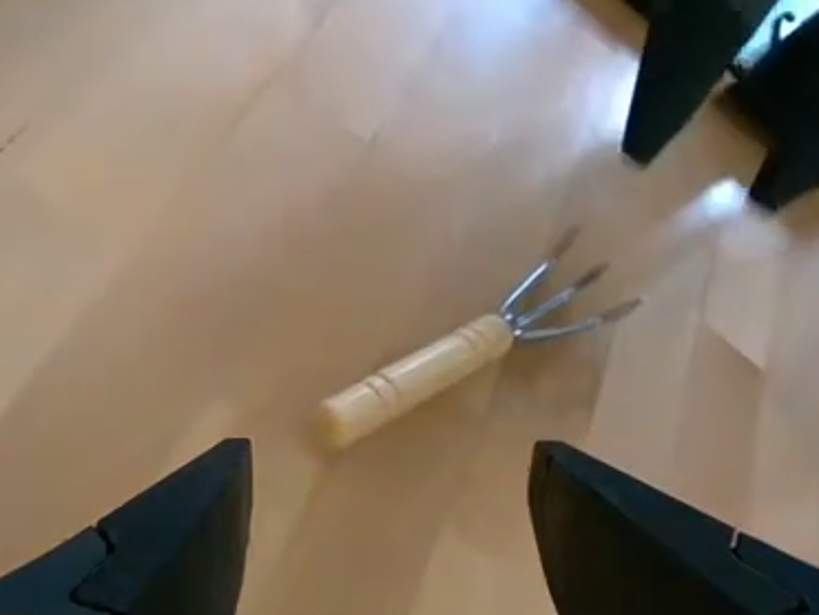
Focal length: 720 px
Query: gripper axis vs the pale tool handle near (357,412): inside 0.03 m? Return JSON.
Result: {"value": false}
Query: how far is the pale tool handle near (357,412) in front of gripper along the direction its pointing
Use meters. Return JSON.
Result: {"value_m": 0.123}
